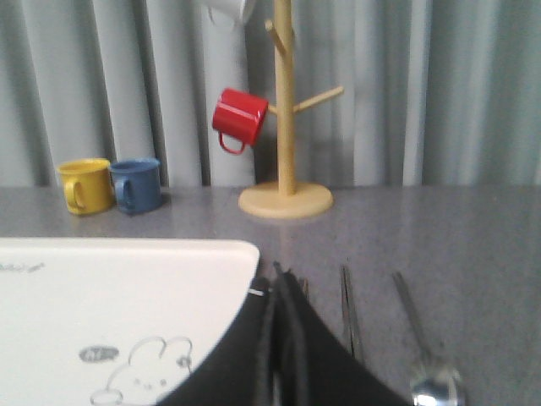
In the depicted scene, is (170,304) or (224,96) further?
(224,96)

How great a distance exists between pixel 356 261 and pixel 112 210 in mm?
393

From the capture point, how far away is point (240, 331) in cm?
8.4

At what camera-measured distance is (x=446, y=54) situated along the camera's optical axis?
654mm

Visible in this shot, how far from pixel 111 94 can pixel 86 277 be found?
15.57 inches

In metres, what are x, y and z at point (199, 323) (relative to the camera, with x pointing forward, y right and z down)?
(0.362, -0.059, 0.113)

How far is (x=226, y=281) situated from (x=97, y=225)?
261mm

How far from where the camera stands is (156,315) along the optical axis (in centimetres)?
37.4

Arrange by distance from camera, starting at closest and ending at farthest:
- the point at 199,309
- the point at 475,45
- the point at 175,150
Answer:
1. the point at 199,309
2. the point at 475,45
3. the point at 175,150

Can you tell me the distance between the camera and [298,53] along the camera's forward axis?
680 mm

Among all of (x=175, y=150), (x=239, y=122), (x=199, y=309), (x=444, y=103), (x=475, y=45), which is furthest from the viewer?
(x=175, y=150)

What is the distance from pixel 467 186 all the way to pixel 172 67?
21.34 inches

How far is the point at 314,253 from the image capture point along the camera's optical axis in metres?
0.484

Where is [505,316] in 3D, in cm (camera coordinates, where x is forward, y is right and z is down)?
(35.9, 20.3, 10.6)

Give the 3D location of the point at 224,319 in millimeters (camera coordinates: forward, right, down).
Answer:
(366, -38, 110)

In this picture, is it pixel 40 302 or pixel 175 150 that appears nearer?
pixel 40 302

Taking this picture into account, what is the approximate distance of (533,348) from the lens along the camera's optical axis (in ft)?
1.047

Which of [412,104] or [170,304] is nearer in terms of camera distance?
[170,304]

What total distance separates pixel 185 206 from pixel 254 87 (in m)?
0.242

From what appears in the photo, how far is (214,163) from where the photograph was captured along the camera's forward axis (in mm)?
750

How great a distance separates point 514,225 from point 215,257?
38.6 cm

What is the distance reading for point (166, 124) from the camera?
2.449 feet

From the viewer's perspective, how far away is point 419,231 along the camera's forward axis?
1.752ft
